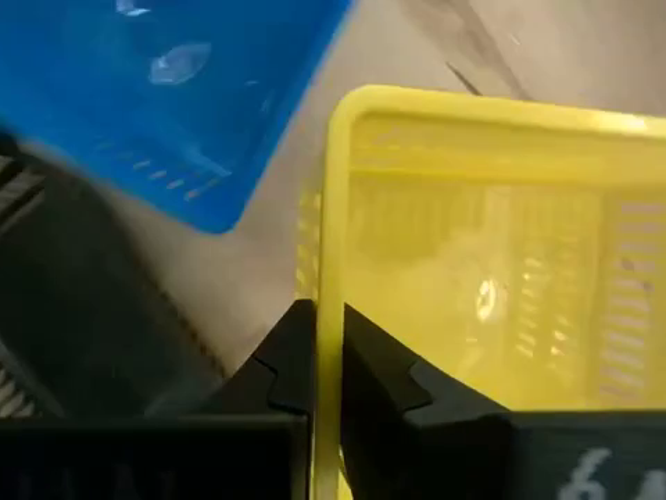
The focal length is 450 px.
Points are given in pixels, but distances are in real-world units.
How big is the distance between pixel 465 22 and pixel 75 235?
19.0 cm

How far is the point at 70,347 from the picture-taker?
205mm

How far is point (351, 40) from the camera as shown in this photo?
188mm

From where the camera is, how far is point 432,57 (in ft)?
0.623

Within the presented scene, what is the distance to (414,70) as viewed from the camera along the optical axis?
7.50 inches

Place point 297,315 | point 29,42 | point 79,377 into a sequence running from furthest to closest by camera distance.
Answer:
point 79,377, point 29,42, point 297,315

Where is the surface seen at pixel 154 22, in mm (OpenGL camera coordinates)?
(-75, 96, -184)

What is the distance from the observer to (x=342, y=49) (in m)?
0.189

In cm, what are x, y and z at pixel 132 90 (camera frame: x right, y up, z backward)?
(-8.6, 6.9, -18.8)

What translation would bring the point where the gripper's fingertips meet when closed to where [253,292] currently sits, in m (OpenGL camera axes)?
(-0.035, -0.001, -0.094)

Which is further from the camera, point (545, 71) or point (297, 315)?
point (545, 71)

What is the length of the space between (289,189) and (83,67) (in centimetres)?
10.4

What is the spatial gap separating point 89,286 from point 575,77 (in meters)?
0.227

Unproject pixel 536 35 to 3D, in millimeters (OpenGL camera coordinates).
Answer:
(81, 86, -190)

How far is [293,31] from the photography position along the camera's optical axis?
0.610 ft

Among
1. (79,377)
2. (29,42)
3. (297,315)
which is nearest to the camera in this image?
(297,315)

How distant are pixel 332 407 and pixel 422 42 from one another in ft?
0.522

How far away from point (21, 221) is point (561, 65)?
24.2 centimetres

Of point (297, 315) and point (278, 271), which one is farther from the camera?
point (278, 271)

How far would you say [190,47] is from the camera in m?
0.186

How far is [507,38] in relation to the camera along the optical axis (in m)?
0.190

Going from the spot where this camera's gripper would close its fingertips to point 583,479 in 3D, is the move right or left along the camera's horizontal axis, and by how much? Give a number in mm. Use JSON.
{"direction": "right", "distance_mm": 22}

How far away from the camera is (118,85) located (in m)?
0.187

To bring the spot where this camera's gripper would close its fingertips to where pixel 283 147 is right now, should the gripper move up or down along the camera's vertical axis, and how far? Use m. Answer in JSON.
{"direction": "up", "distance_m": 0.062}

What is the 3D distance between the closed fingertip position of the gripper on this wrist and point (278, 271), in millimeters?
96

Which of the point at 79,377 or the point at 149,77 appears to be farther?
the point at 79,377

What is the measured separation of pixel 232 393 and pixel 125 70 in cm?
17.4
